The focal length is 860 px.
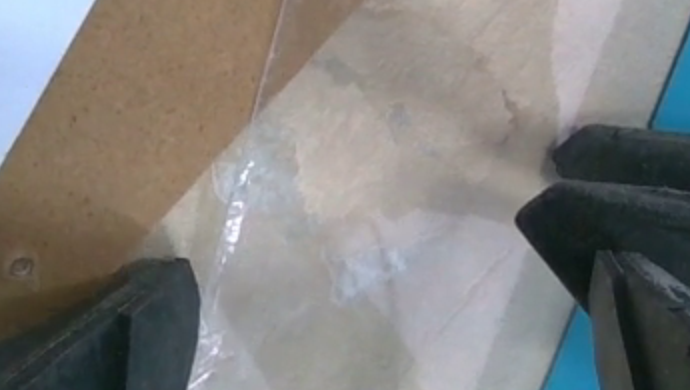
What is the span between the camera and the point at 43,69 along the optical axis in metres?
0.127

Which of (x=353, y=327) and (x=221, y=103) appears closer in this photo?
(x=221, y=103)

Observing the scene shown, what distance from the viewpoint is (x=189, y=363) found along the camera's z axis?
5.95 inches

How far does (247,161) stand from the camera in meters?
0.154

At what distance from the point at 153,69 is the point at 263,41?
0.019 meters

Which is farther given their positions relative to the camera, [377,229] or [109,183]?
[377,229]

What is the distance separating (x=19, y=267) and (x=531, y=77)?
0.107 metres

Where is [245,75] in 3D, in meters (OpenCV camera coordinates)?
(-0.016, -0.020, 0.145)

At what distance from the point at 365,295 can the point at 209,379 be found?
0.116 feet

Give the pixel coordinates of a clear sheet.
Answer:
(381, 241)

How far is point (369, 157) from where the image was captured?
0.168 meters

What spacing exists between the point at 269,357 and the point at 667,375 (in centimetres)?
8.6

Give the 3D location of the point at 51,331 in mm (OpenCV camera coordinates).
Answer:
(-35, 16, 110)

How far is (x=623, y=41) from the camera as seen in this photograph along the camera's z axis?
0.638ft

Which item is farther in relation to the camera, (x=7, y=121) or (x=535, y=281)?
(x=535, y=281)

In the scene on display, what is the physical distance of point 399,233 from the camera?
181 mm

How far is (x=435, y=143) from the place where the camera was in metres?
0.176

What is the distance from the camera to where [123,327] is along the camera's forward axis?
0.120 meters
